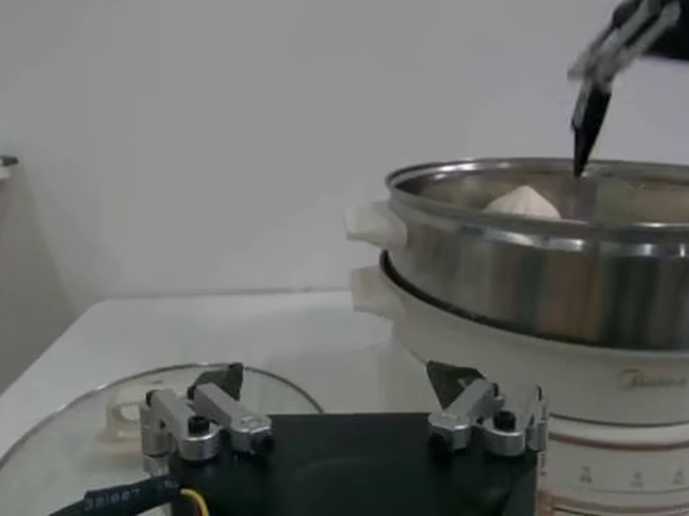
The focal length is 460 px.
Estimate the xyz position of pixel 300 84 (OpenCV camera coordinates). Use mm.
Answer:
(-60, -235, 626)

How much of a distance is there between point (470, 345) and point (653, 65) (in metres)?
0.573

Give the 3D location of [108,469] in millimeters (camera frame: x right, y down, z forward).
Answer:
(-196, 175, 366)

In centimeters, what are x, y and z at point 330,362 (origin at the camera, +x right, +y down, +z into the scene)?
(-1.7, 12.0, 52.8)

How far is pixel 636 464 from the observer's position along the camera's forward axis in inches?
11.68

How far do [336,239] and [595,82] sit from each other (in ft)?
1.422

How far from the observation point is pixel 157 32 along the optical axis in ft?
1.937

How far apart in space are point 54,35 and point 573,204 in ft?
2.192

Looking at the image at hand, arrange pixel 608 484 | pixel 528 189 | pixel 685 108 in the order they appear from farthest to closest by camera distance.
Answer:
pixel 685 108
pixel 528 189
pixel 608 484

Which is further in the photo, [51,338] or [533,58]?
[51,338]

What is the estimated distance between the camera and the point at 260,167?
2.158 ft

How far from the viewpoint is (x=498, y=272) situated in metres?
0.285

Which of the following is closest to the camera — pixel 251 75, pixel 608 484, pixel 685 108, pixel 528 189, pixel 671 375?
pixel 671 375

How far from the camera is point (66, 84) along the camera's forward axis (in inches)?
23.68

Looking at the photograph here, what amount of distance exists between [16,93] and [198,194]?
0.278 m

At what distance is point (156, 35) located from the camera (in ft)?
1.941

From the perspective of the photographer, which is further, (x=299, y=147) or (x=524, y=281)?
(x=299, y=147)

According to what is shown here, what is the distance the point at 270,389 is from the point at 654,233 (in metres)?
0.358

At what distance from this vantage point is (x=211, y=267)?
70.0 cm

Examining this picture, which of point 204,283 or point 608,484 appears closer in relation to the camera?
point 608,484

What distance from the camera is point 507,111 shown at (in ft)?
2.162

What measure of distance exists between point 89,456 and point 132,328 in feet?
0.805

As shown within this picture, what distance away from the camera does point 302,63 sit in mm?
618
